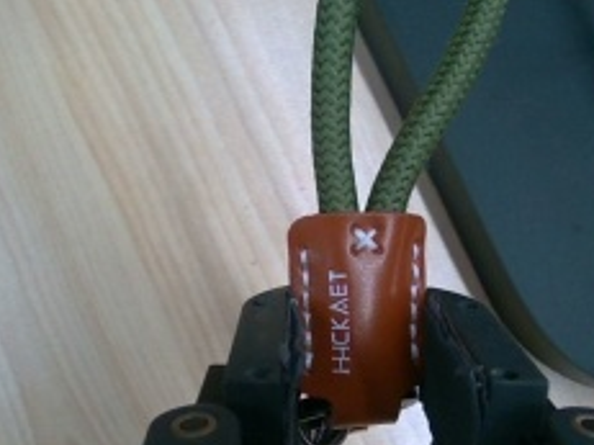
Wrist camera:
[INFO] true width of the orange leather tag (centimetres): 2
[INFO] longest extent of the orange leather tag (centimetres): 4
[INFO] the orange leather tag range from camera (centimetres): 9
